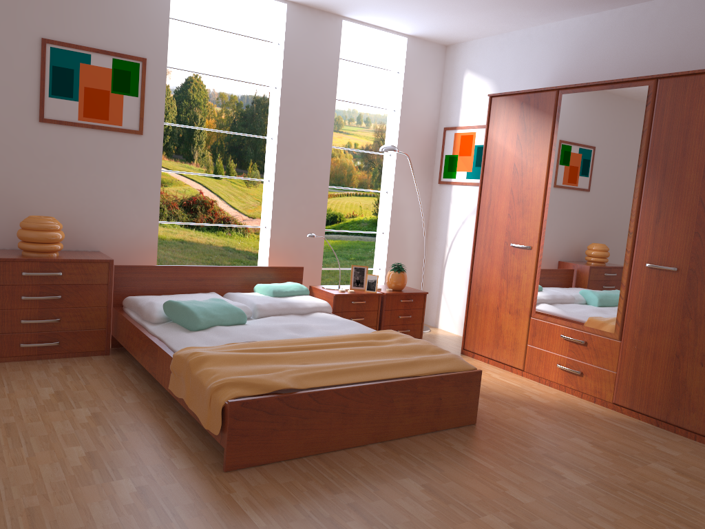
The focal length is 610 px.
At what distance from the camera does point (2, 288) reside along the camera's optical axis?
353cm

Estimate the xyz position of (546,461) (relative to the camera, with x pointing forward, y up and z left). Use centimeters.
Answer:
(286, -92, -91)

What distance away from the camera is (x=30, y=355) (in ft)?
12.0

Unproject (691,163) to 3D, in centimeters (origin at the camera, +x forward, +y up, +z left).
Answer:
(334, 55, -185)

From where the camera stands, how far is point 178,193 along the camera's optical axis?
21.4 feet

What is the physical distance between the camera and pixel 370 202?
24.2 feet

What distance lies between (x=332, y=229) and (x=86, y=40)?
381 cm

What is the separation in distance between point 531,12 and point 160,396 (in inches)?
144

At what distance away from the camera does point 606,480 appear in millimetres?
2711

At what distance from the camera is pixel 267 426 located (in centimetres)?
254

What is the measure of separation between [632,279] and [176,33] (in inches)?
198

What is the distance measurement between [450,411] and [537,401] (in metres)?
0.87

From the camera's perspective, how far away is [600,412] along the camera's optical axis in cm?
365

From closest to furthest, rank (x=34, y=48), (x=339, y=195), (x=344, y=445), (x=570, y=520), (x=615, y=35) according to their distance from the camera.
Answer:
(x=570, y=520) → (x=344, y=445) → (x=34, y=48) → (x=615, y=35) → (x=339, y=195)

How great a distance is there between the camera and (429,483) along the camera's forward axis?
99.5 inches

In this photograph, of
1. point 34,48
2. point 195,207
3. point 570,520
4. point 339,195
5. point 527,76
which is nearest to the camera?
point 570,520

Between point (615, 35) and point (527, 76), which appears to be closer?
point (615, 35)

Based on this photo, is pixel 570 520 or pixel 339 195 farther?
pixel 339 195

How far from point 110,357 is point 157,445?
4.59 ft

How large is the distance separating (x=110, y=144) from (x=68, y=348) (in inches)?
54.2

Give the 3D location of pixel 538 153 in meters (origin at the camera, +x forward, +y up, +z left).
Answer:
(4.19, 0.76, -1.28)

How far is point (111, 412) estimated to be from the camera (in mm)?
2987

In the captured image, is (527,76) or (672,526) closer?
(672,526)
